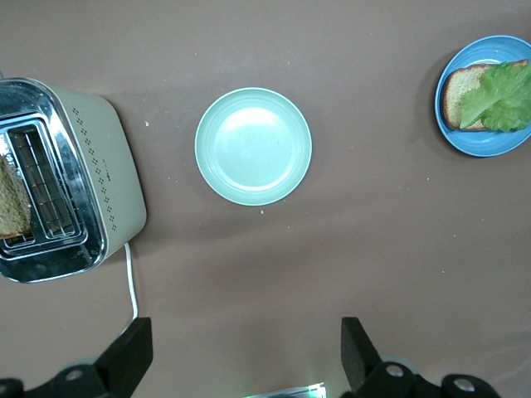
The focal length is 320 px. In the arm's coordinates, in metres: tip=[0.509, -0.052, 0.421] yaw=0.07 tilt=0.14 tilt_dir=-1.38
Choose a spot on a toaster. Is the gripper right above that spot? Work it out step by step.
Toaster: at (63, 143)
Where the gripper would land: (258, 183)
Gap right in the picture ~ -0.230 m
Gap up in the picture ~ 0.085 m
Picture right, in the arm's axes = (cos(yaw), sin(yaw)) = (cos(0.07), sin(0.07)) = (0.998, 0.070)
Picture up, in the arm's axes = (-sin(yaw), cos(yaw)) = (-0.070, 0.998)
Move = gap right * picture right + gap up * picture up = -0.230 * (0.998, 0.070) + 0.085 * (-0.070, 0.998) = (-0.235, 0.069) m
New position = tip + move = (0.509, -0.052) + (-0.235, 0.069) = (0.274, 0.017) m
Distance to move = sqrt((-0.235)**2 + 0.069**2) = 0.245 m
Lined up (within 0.02 m)? 0.245 >= 0.02, so no
